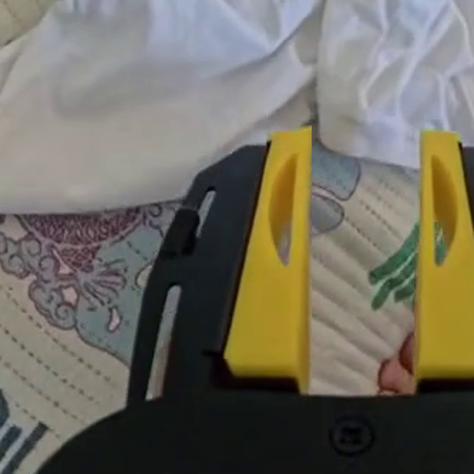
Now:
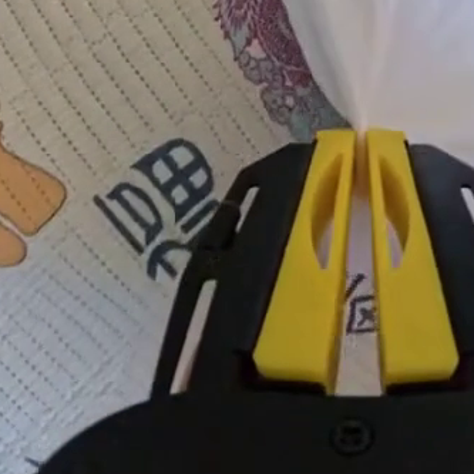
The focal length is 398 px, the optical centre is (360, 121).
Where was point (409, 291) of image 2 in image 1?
moved
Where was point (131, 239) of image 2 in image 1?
out of view
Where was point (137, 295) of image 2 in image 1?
out of view
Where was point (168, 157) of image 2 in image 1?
out of view
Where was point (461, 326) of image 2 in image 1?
on the gripper
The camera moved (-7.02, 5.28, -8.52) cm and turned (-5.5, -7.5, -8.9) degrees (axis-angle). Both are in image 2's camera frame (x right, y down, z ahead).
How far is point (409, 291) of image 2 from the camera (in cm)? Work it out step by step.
Match in image 1: it moved, so can't triangulate
Depth ≈ 7.2 cm
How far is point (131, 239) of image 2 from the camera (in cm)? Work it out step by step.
Match in image 1: out of view, so can't triangulate
Depth ≈ 18.2 cm
